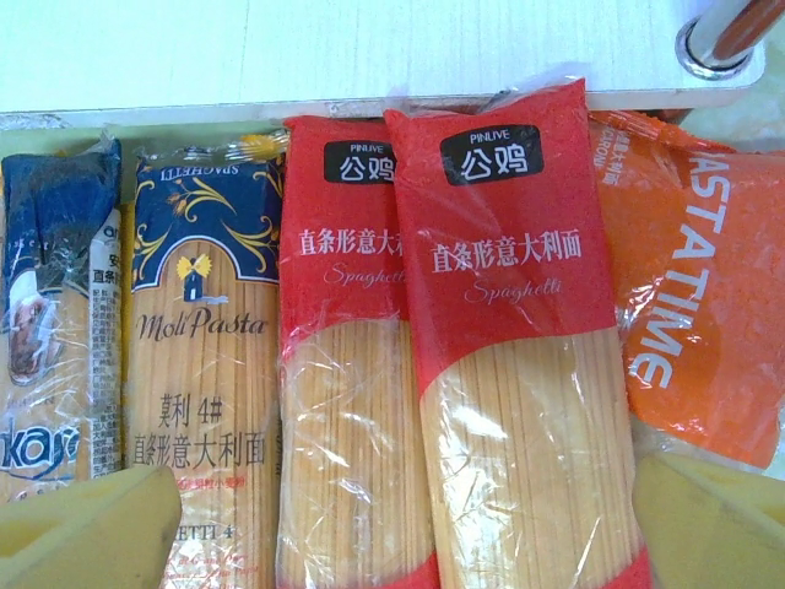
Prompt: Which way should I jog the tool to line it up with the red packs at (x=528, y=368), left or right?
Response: Right.

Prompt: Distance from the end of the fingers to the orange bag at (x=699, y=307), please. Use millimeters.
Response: Around 162 mm.

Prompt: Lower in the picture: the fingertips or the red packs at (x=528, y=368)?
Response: The fingertips.

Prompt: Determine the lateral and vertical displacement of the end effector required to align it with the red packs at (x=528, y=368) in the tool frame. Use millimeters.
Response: Right by 51 mm / down by 34 mm.

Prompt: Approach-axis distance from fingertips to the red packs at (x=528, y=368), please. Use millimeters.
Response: Around 92 mm.

